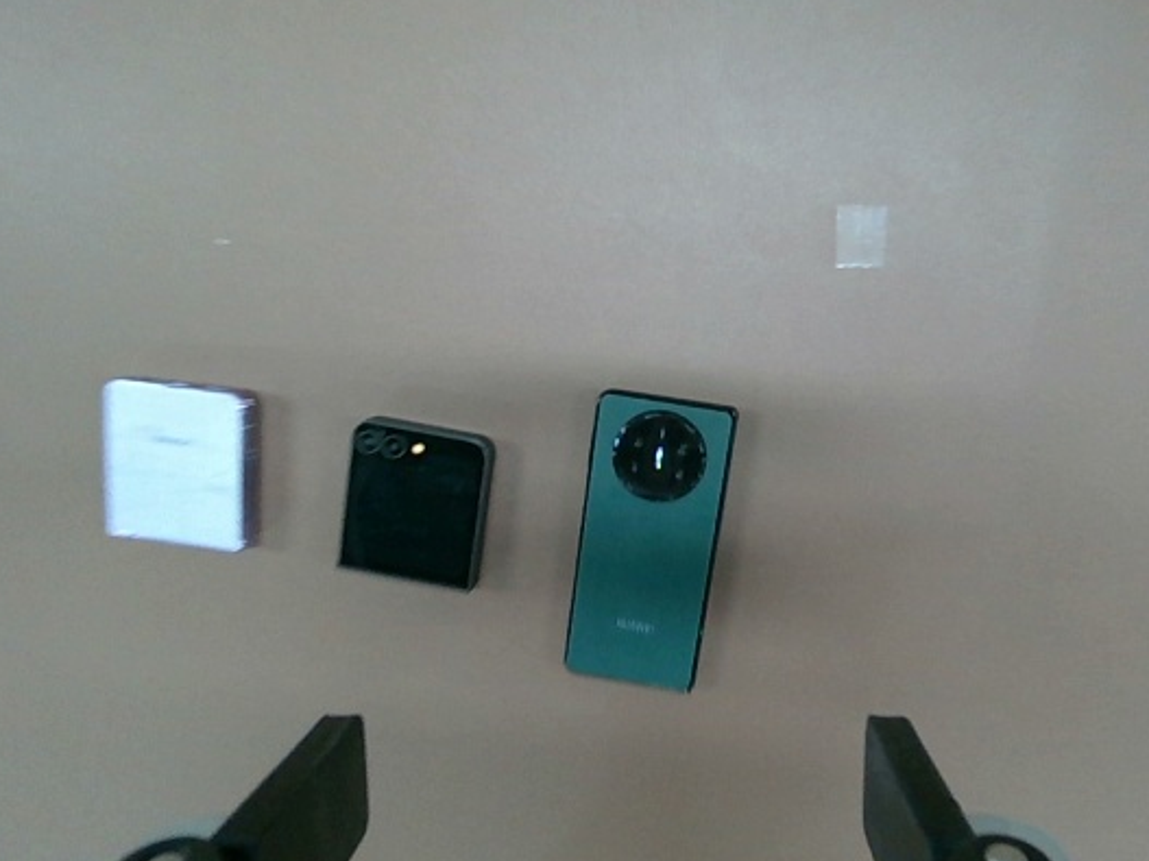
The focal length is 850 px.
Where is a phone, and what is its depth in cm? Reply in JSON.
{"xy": [659, 450], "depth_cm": 41.9}
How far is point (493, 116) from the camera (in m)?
0.413
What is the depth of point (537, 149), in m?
0.415
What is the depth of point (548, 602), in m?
0.461
